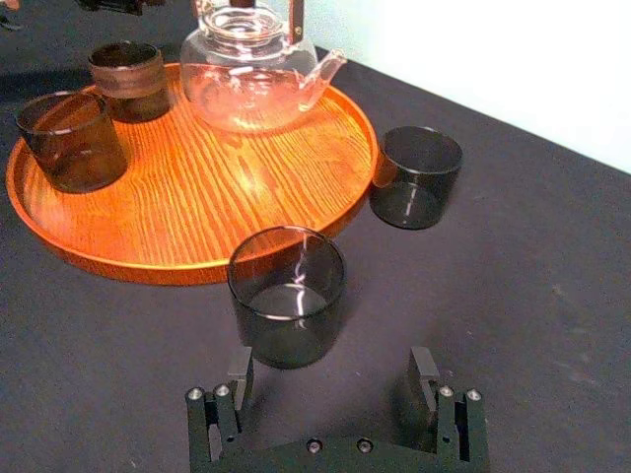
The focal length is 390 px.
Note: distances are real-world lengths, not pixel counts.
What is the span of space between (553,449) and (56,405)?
27.1 cm

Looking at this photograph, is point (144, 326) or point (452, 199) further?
point (452, 199)

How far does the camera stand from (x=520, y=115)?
44.0 centimetres

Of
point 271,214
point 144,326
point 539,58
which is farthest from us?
point 539,58

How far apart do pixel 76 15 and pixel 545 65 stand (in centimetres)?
69.5

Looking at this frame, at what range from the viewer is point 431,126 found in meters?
0.43

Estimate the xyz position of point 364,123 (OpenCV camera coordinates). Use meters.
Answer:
(0.048, -0.124, 0.403)

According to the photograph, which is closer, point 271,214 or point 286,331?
point 286,331

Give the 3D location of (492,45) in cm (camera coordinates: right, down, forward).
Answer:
(19.2, -21.6, 42.2)

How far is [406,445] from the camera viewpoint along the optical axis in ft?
0.67

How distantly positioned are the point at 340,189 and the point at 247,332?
171mm

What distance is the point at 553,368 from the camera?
23.9 cm

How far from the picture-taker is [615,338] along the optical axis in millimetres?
256

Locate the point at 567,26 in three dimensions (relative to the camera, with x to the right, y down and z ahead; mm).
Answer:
(239, -208, 368)

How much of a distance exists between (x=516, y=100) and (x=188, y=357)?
1.411 feet

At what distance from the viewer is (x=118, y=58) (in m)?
0.41

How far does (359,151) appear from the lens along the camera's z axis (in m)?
0.39

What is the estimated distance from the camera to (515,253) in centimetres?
30.5

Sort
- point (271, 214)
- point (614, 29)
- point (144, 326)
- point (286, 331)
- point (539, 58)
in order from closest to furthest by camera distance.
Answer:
point (286, 331), point (144, 326), point (271, 214), point (614, 29), point (539, 58)

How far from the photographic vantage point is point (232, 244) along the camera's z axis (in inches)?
11.52

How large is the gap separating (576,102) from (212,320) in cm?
41.3

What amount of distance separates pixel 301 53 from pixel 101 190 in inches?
8.65

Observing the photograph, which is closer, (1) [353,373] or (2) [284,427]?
(2) [284,427]
